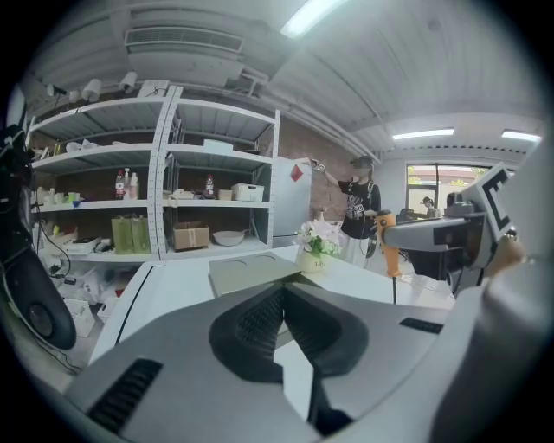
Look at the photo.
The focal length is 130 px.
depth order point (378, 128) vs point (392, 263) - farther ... point (378, 128)
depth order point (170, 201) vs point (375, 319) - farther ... point (170, 201)
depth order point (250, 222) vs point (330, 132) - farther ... point (330, 132)
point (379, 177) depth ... 3.37 meters
